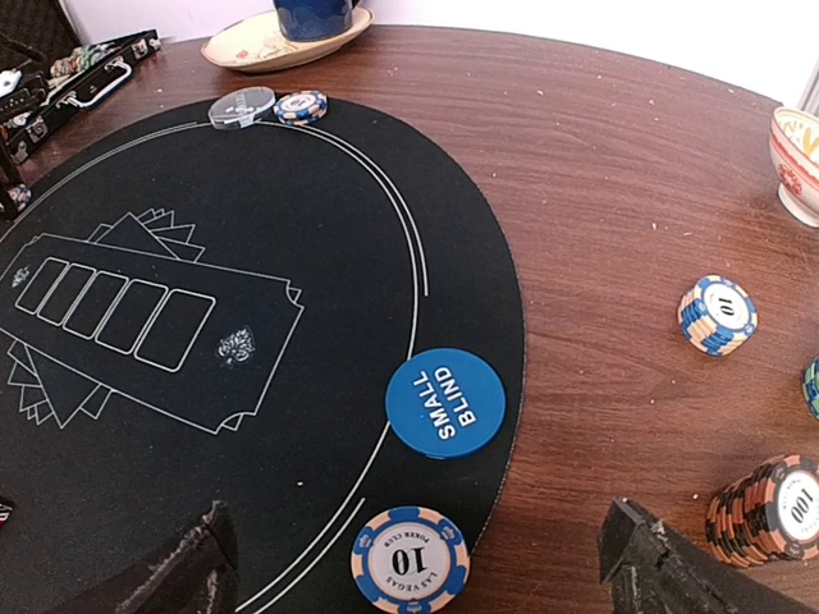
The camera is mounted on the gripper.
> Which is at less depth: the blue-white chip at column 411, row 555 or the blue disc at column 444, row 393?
Looking at the blue-white chip at column 411, row 555 and the blue disc at column 444, row 393, the camera sits closer to the blue-white chip.
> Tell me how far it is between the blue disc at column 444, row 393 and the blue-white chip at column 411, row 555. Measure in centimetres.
The blue-white chip at column 411, row 555 lies at a distance from the blue disc at column 444, row 393 of about 6.7 centimetres.
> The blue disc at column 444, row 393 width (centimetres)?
For the blue disc at column 444, row 393, the width is 4.8 centimetres.
